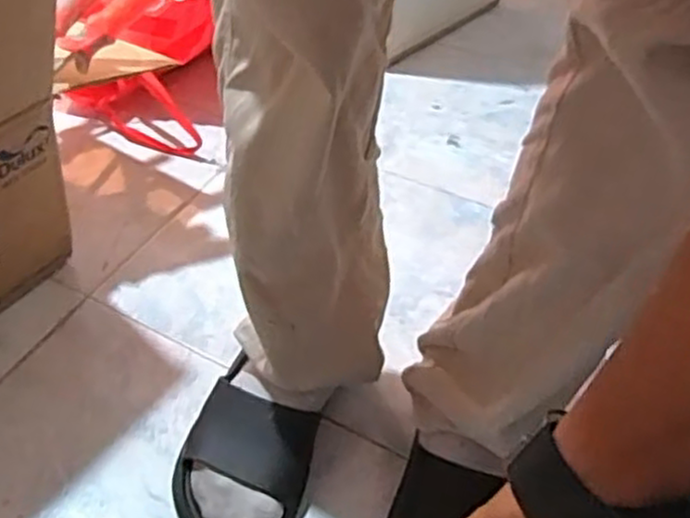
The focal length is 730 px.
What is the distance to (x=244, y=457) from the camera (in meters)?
0.609

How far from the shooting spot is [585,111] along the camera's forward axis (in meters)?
0.440

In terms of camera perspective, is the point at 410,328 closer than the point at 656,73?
No

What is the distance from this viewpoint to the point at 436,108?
1124 millimetres

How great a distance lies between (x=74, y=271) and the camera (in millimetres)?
785

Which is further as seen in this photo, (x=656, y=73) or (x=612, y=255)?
(x=612, y=255)

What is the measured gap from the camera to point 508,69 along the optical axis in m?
1.313

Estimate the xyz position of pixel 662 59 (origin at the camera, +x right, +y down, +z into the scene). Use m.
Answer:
(0.145, -0.095, 0.385)

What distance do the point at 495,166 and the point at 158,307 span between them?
500mm

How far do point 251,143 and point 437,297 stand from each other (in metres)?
0.390

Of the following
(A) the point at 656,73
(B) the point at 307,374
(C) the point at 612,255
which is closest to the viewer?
(A) the point at 656,73

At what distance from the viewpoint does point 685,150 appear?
41.4cm

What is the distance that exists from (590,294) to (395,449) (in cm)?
29.7

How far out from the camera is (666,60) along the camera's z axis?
0.384 m

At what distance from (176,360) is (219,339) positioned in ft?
0.162

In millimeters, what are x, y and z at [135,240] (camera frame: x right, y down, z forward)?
(-250, -22, 836)

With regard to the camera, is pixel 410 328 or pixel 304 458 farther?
pixel 410 328

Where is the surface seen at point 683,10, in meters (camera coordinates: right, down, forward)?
(0.147, -0.113, 0.367)

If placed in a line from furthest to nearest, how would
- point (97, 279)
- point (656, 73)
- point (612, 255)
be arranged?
1. point (97, 279)
2. point (612, 255)
3. point (656, 73)

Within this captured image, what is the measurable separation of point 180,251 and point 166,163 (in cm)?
17.3

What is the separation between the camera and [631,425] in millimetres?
258

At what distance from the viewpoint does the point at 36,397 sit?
2.172ft

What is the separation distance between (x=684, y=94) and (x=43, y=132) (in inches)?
20.70
